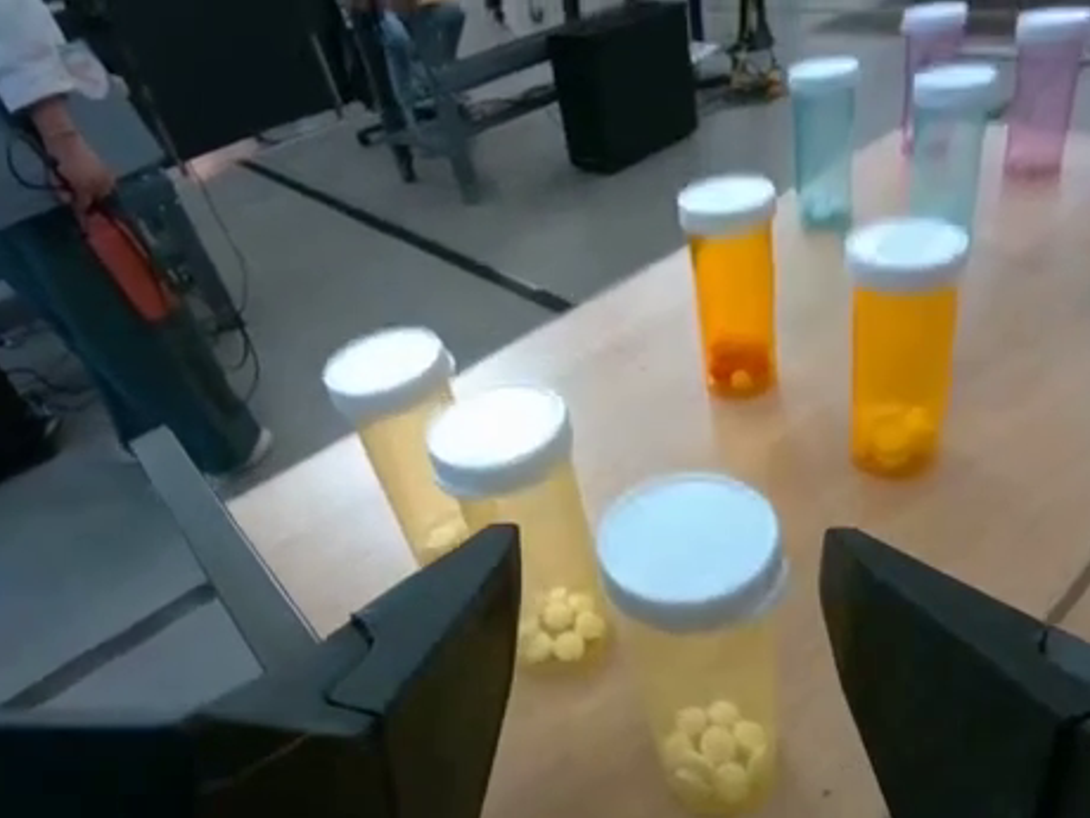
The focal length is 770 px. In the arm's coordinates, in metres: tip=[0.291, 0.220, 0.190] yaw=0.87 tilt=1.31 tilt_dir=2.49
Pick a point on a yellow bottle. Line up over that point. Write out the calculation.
Yellow bottle: pixel (695, 638)
Spot straight below the gripper: (694, 606)
Offset right in the image ≈ -0.001 m
Offset up in the image ≈ -0.002 m
Image right, in the arm's axes = (cos(yaw), sin(yaw)) = (cos(0.87), sin(0.87)) = (0.645, 0.764)
Image up, in the arm's axes = (-sin(yaw), cos(yaw)) = (-0.764, 0.645)
Move = offset right · image right + offset up · image up = -0.001 · (0.645, 0.764) + (-0.002) · (-0.764, 0.645) = (0.001, -0.002) m
New position = tip + move = (0.291, 0.220) + (0.001, -0.002) = (0.292, 0.218) m
Length of the move = √(0.001² + (-0.002)²) = 0.002 m
Lined up already (within 0.02 m)? 0.002 < 0.02, so yes
